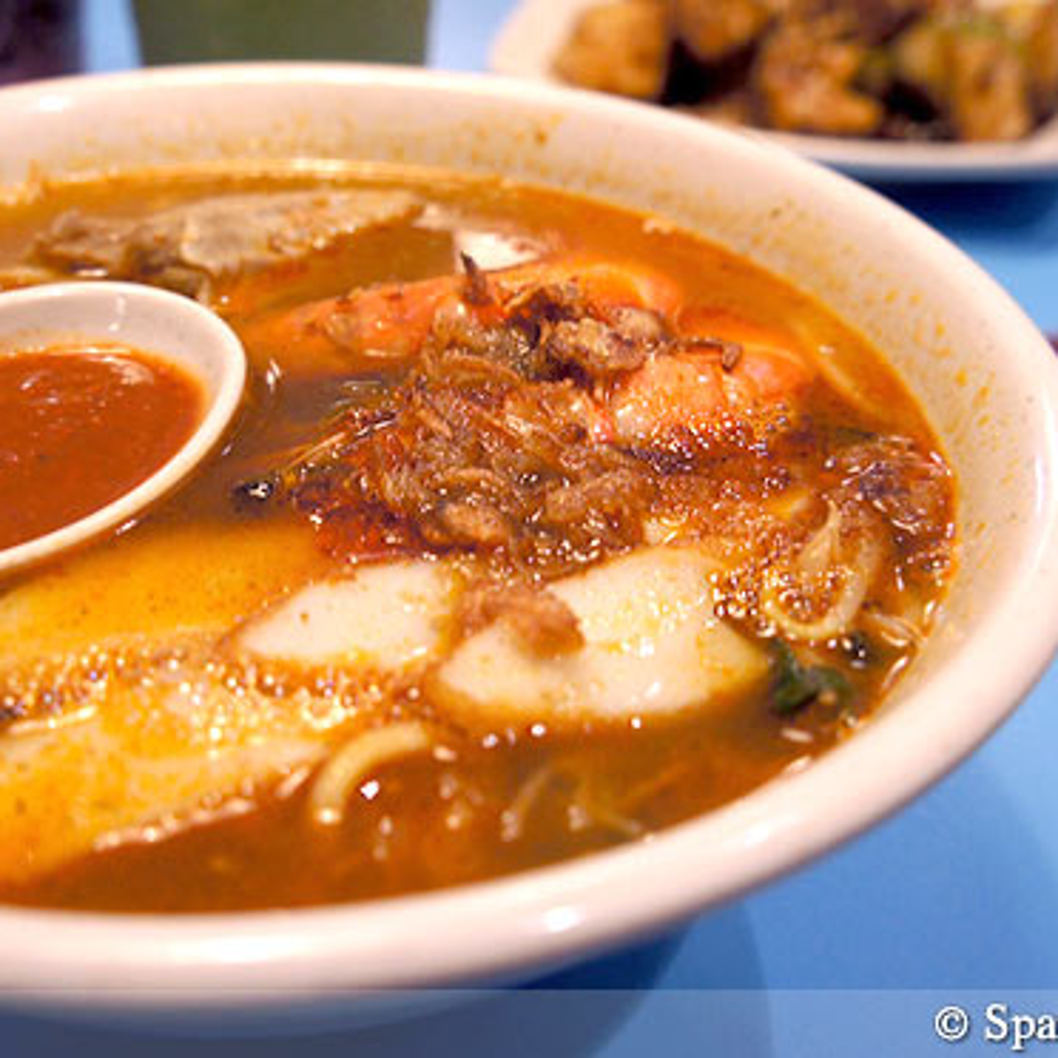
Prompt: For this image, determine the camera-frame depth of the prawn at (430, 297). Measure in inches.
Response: about 8.9 inches

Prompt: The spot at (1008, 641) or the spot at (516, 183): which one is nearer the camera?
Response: the spot at (1008, 641)

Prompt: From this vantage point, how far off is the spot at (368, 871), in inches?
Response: about 6.4 inches

